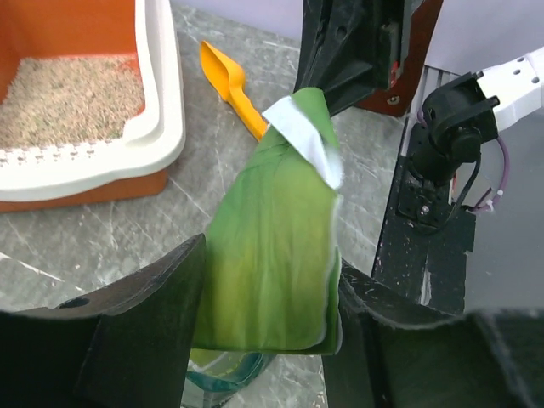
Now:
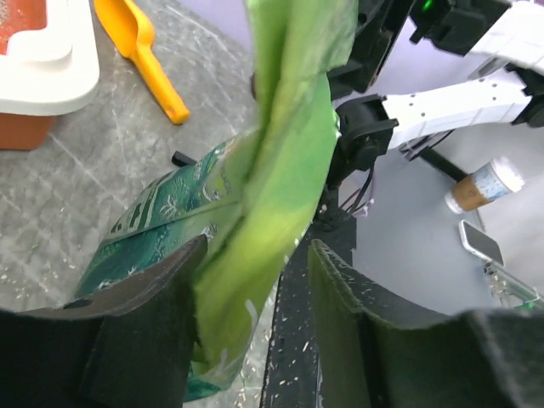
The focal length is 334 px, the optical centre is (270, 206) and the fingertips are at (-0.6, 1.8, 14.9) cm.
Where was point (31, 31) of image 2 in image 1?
[135, 117]
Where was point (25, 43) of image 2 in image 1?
[131, 127]
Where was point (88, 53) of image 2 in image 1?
[175, 118]
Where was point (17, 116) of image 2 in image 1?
[134, 178]
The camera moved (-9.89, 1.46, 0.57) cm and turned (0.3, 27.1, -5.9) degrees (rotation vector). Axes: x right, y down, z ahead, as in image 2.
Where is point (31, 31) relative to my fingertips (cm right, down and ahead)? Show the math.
Match in image 1: (135, 117)
Lens distortion: small
Without the rotation = (135, 117) rotated by (-0.3, -27.1, 5.9) degrees = (-98, 54)
Disparity in x = -98 - 31 = -129 px
Pixels from centre = -98 - 270 = -368 px
Depth = (focal length · move right - pixels from centre · move ahead) / disparity = (334 · (-9.89) - (-368) · 0.57) / (-129) = (-3303.26 - (-209.76)) / (-129) = -3093.5 / (-129) = 24.0 cm
Right of the camera ≈ -17.4 cm
Down from the camera ≈ -12.7 cm
From the fingertips = (right, down, depth) - fingertips = (-17.4, -12.7, 24.0) - (-0.6, 1.8, 14.9) = (-16.8, -14.5, 9.1) cm
If I closed now, would that point be between the fingertips? no
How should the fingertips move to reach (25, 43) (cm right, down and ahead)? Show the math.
Match in image 1: (131, 127)
Lens distortion: small
Without the rotation = (131, 127) rotated by (-0.3, -27.1, 5.9) degrees = (-108, 66)
Disparity in x = -108 - 25 = -133 px
Pixels from centre = -108 - 270 = -378 px
Depth = (focal length · move right - pixels from centre · move ahead) / disparity = (334 · (-9.89) - (-378) · 0.57) / (-133) = (-3303.26 - (-215.46)) / (-133) = -3087.8 / (-133) = 23.2 cm
Right of the camera ≈ -17.3 cm
Down from the camera ≈ -11.4 cm
From the fingertips = (right, down, depth) - fingertips = (-17.3, -11.4, 23.2) - (-0.6, 1.8, 14.9) = (-16.7, -13.2, 8.3) cm
If I closed now, would that point be between the fingertips? no
